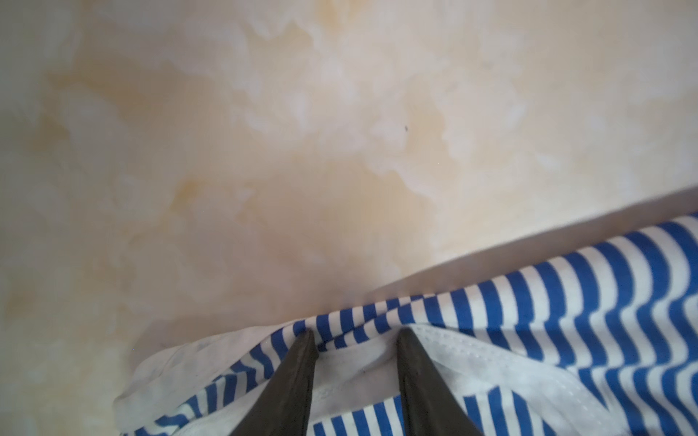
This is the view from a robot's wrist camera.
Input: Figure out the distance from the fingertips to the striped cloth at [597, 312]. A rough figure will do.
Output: Distance is 8 centimetres.
